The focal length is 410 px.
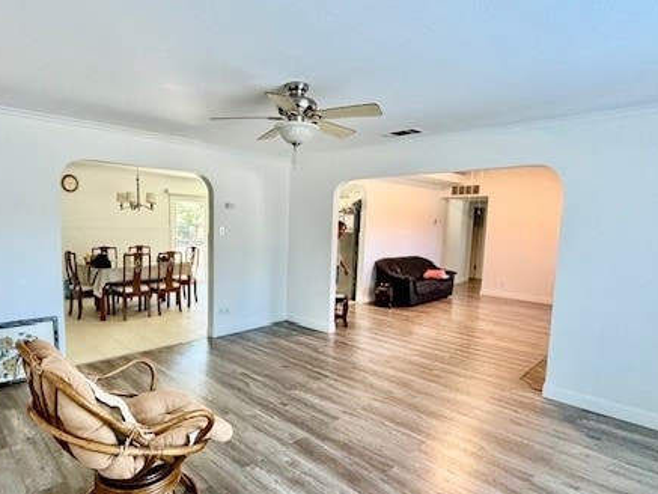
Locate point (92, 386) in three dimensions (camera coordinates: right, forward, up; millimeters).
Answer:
(-1167, 1851, -686)

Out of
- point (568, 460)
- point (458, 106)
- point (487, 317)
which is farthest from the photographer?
point (487, 317)

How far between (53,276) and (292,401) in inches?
103

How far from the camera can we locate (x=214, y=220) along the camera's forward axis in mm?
5137

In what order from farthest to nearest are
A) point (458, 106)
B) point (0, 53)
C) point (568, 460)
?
point (458, 106) > point (568, 460) > point (0, 53)

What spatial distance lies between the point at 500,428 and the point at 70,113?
452cm

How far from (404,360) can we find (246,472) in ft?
8.93

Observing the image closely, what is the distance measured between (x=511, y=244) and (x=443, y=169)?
5473 millimetres

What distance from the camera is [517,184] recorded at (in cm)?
938

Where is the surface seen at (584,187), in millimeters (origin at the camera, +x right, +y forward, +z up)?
(2125, 3801, 490)

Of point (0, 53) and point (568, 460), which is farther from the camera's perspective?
point (568, 460)

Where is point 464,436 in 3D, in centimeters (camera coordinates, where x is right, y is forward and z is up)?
(98, 314, -141)

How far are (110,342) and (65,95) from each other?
3129 millimetres

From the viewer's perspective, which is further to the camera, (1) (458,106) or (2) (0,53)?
(1) (458,106)

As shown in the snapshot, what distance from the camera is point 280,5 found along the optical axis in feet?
6.16

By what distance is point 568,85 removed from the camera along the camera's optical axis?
303 centimetres

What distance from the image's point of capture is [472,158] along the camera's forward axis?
4405mm

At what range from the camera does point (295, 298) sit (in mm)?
6226

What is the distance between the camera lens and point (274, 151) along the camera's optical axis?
5443 millimetres

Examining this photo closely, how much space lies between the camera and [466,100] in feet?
11.0

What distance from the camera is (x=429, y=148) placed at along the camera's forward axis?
185 inches

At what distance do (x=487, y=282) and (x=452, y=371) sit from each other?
5754mm
